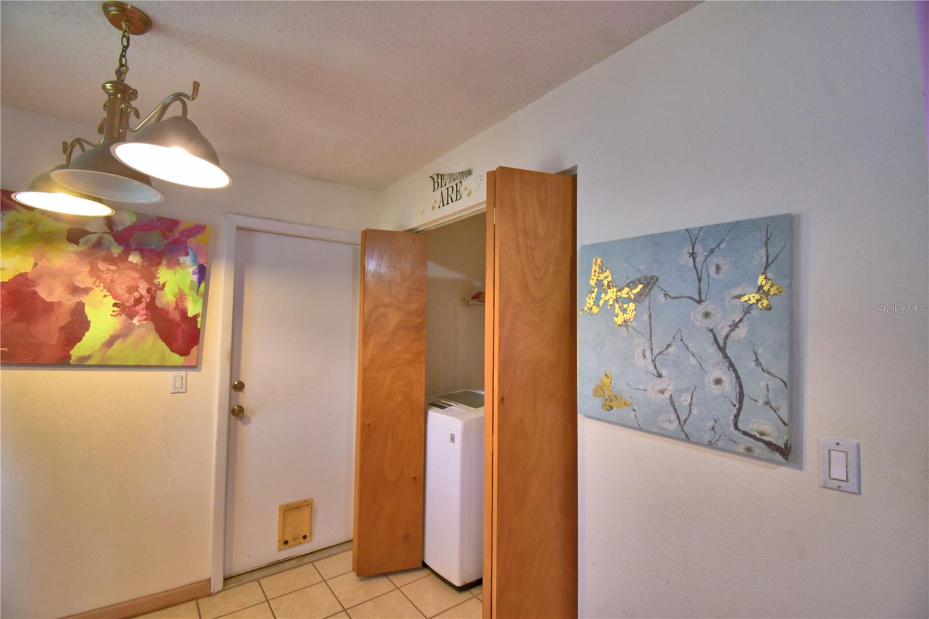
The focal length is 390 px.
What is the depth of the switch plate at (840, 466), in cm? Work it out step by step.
Edge pixels: (840, 439), (840, 490)
Physical size: about 11.6 cm
Size in pixels = 490 - 439 = 51 px
Distance = focal length * physical size / size in pixels = 390 * 11.6 / 51 = 88.7 cm
